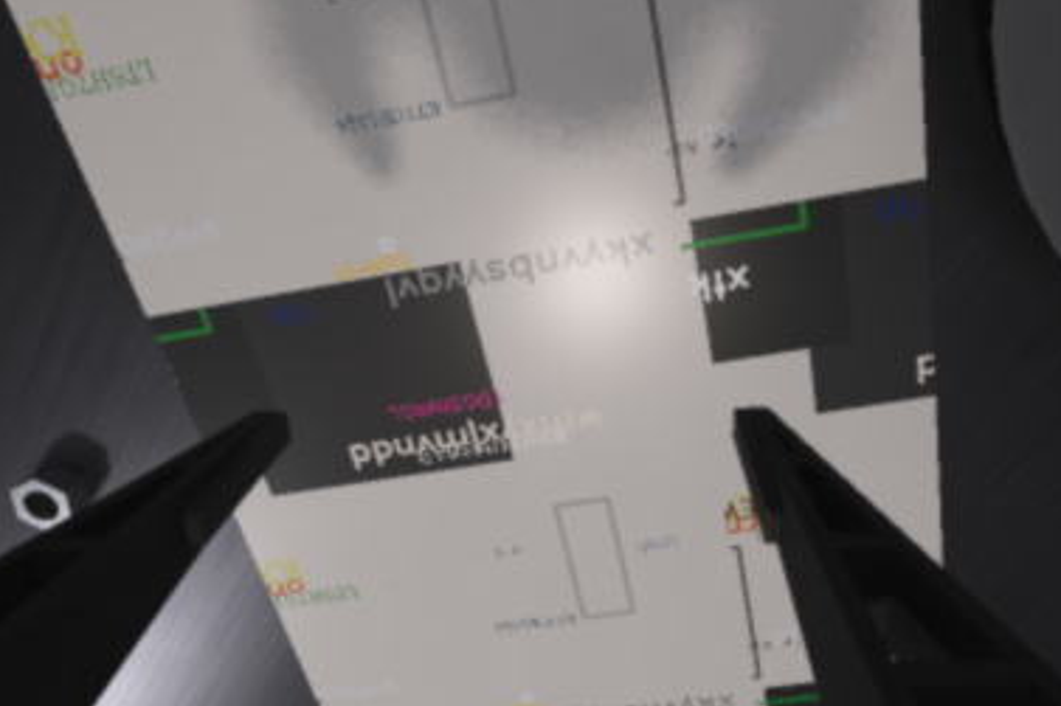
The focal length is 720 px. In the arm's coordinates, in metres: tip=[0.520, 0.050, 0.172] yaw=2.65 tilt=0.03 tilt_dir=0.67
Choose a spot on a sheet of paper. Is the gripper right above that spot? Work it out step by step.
Sheet of paper: at (510, 198)
Where the gripper would land: (552, 273)
Gap right in the picture ~ -0.010 m
Gap up in the picture ~ 0.021 m
Picture right, in the arm's axes = (cos(yaw), sin(yaw)) = (cos(2.65), sin(2.65)) = (-0.882, 0.472)
Picture up, in the arm's axes = (-sin(yaw), cos(yaw)) = (-0.472, -0.882)
Move = gap right * picture right + gap up * picture up = -0.010 * (-0.882, 0.472) + 0.021 * (-0.472, -0.882) = (-0.001, -0.023) m
Target = tip + move = (0.520, 0.050) + (-0.001, -0.023) = (0.519, 0.027) m
Distance to move = sqrt((-0.001)**2 + (-0.023)**2) = 0.023 m
Lined up (within 0.02 m)? 0.023 >= 0.02, so no
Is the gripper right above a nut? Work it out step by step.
Nut: at (43, 502)
Where the gripper would land: (552, 273)
Gap right in the picture ~ -0.157 m
Gap up in the picture ~ -0.071 m
Picture right, in the arm's axes = (cos(yaw), sin(yaw)) = (cos(2.65), sin(2.65)) = (-0.882, 0.472)
Picture up, in the arm's axes = (-sin(yaw), cos(yaw)) = (-0.472, -0.882)
Move = gap right * picture right + gap up * picture up = -0.157 * (-0.882, 0.472) + (-0.071) * (-0.472, -0.882) = (0.172, -0.011) m
Target = tip + move = (0.520, 0.050) + (0.172, -0.011) = (0.692, 0.039) m
Distance to move = sqrt(0.172**2 + (-0.011)**2) = 0.172 m
Lined up (within 0.02 m)? 0.172 >= 0.02, so no
